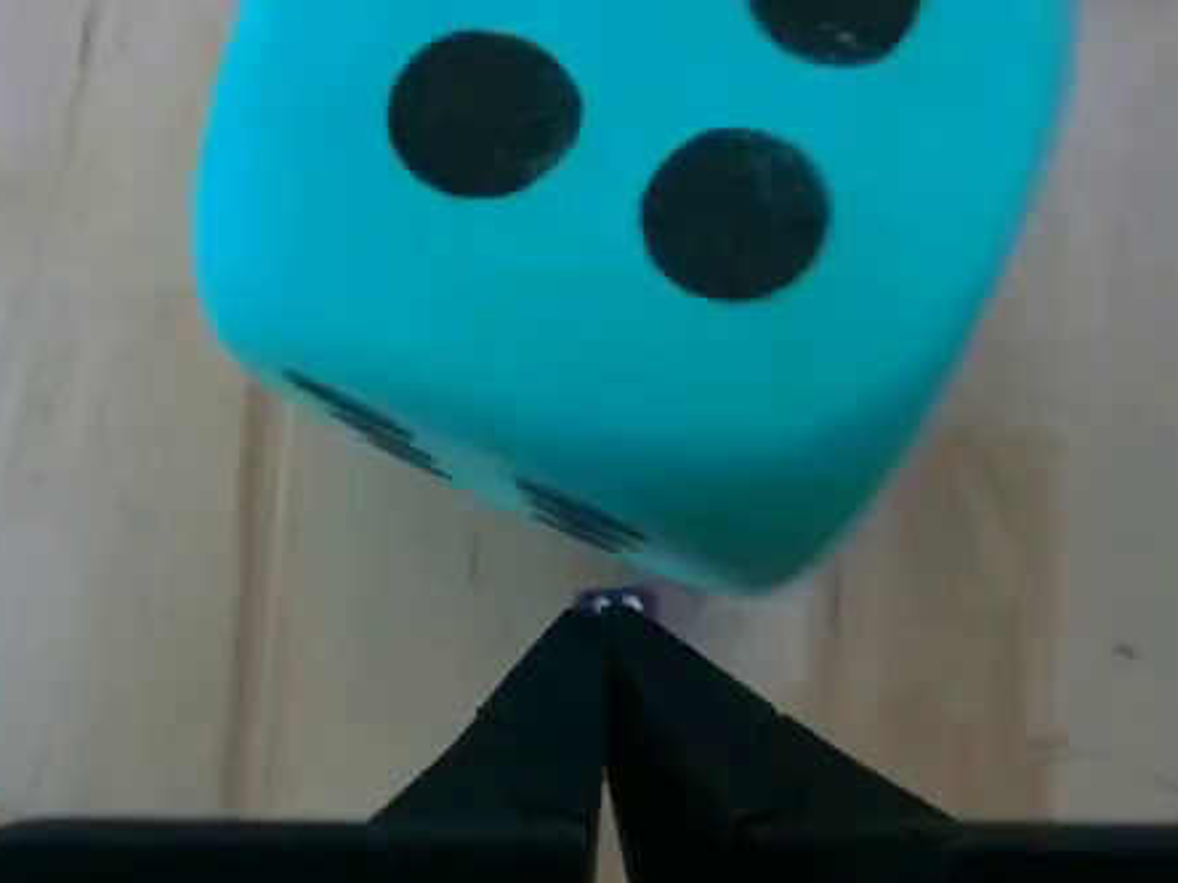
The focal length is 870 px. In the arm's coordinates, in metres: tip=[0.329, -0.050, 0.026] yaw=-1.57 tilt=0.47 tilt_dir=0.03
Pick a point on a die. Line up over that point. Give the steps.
Die: at (607, 230)
Going straight down, the gripper lands at: (583, 623)
Error right in the picture ≈ -0.002 m
Error up in the picture ≈ 0.039 m
Picture right, in the arm's axes = (cos(yaw), sin(yaw)) = (cos(-1.57), sin(-1.57)) = (0.001, -1.000)
Picture up, in the arm's axes = (-sin(yaw), cos(yaw)) = (1.000, 0.001)
Move = error right · picture right + error up · picture up = -0.002 · (0.001, -1.000) + 0.039 · (1.000, 0.001) = (0.039, 0.002) m
Goal = tip + move = (0.329, -0.050) + (0.039, 0.002) = (0.368, -0.048) m
Length of the move = √(0.039² + 0.002²) = 0.039 m
Lined up before the move (within 0.02 m)? 0.039 ≥ 0.02, so no
